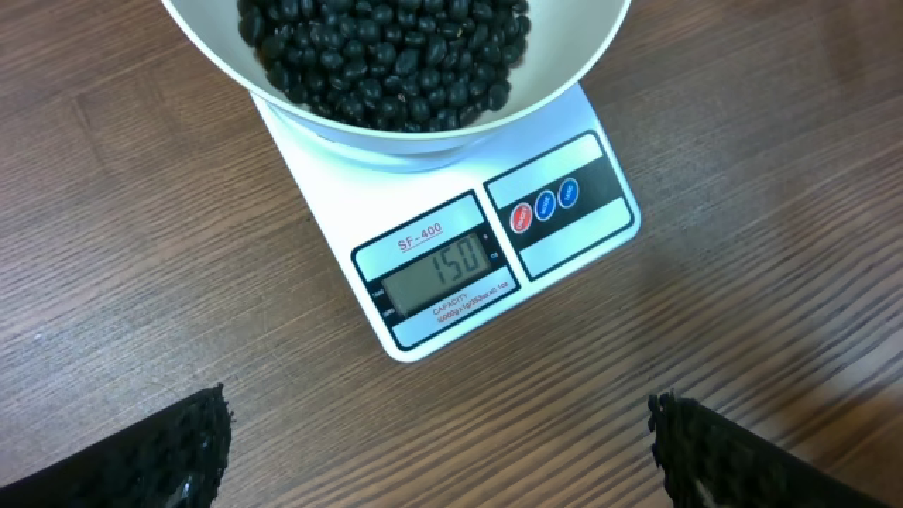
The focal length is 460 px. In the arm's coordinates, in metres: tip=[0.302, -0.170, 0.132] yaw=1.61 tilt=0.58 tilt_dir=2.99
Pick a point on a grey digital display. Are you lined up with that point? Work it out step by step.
Grey digital display: pixel (456, 265)
Going straight down, the gripper lands at: (417, 354)
Offset right in the picture ≈ 0.018 m
Offset up in the picture ≈ 0.042 m
Picture right, in the arm's axes = (cos(yaw), sin(yaw)) = (cos(1.61), sin(1.61)) = (-0.039, 0.999)
Picture up, in the arm's axes = (-sin(yaw), cos(yaw)) = (-0.999, -0.039)
Move = offset right × picture right + offset up × picture up = 0.018 × (-0.039, 0.999) + 0.042 × (-0.999, -0.039) = (-0.043, 0.016) m
Goal = tip + move = (0.302, -0.170) + (-0.043, 0.016) = (0.259, -0.154) m
Distance to move = √((-0.043)² + 0.016²) = 0.046 m
Lined up (within 0.02 m)? 0.046 ≥ 0.02, so no
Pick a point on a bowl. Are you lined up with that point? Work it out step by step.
Bowl: pixel (574, 23)
Going straight down, the gripper lands at: (417, 354)
Offset right in the picture ≈ 0.058 m
Offset up in the picture ≈ 0.137 m
Picture right, in the arm's axes = (cos(yaw), sin(yaw)) = (cos(1.61), sin(1.61)) = (-0.039, 0.999)
Picture up, in the arm's axes = (-sin(yaw), cos(yaw)) = (-0.999, -0.039)
Move = offset right × picture right + offset up × picture up = 0.058 × (-0.039, 0.999) + 0.137 × (-0.999, -0.039) = (-0.139, 0.053) m
Goal = tip + move = (0.302, -0.170) + (-0.139, 0.053) = (0.163, -0.117) m
Distance to move = √((-0.139)² + 0.053²) = 0.149 m
Lined up (within 0.02 m)? 0.149 ≥ 0.02, so no
